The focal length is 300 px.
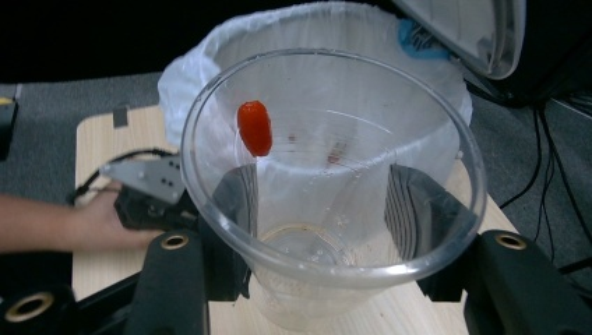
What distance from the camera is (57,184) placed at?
116.7 centimetres

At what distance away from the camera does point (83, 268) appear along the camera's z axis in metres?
0.370

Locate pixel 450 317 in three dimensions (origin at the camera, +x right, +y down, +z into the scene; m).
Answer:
(0.192, 0.187, 0.374)

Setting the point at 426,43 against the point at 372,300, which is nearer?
the point at 426,43

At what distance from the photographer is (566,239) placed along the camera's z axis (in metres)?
1.131

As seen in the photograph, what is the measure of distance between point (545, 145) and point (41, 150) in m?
2.202

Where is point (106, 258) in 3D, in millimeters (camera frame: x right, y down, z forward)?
(-237, 115, 379)

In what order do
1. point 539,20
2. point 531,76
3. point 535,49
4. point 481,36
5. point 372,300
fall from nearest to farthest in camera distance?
point 481,36
point 372,300
point 539,20
point 535,49
point 531,76

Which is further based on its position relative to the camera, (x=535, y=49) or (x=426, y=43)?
(x=535, y=49)

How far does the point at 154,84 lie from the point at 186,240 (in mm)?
1658

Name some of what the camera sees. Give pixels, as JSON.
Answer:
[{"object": "clear plastic cup", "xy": [328, 182]}]

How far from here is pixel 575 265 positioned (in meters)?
0.925

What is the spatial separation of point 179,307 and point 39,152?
157.4 centimetres

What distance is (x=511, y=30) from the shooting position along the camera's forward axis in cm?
17.7

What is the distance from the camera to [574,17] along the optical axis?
1.039 metres

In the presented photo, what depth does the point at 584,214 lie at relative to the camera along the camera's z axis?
3.895 feet

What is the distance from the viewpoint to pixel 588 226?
115.9cm

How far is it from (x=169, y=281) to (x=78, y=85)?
5.896 feet
